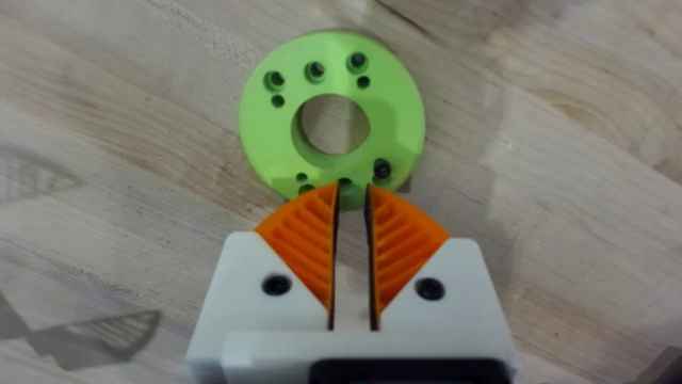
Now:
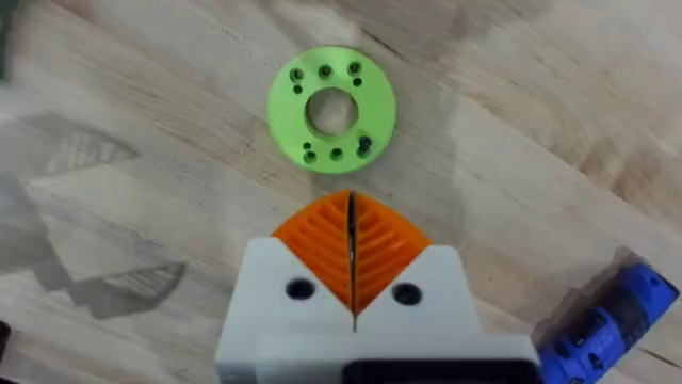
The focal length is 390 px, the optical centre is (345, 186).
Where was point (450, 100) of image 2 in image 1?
[506, 99]
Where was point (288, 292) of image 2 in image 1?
on the gripper
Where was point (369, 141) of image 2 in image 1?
[387, 166]
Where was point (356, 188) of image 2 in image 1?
hidden
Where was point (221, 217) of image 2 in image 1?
[196, 257]
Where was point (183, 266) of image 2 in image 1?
[157, 314]
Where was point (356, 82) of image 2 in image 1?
[362, 82]
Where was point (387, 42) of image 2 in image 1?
[411, 16]
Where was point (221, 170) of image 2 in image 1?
[190, 200]
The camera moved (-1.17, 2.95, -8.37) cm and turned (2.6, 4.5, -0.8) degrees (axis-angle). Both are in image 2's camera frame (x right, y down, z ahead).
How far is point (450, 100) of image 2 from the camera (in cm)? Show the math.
In image 1: (506, 99)
Lens distortion: small
Corrected for the turn = (506, 99) rotated by (-2.6, -4.5, 0.8) degrees = (471, 122)
Shift in y = 122 − 100 = 22 px
Pixels from centre = 122 − 186 = -64 px
Depth = (focal length × move down − pixels from centre × move ahead) ÷ shift = (390 × 2.95 − (-64) × (-8.37)) ÷ 22 = (1150.5 − 535.68) ÷ 22 = 614.82 ÷ 22 = 27.9 cm
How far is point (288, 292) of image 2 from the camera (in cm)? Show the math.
In image 1: it moves with the camera, so can't triangulate
Estimated depth ≈ 13.0 cm
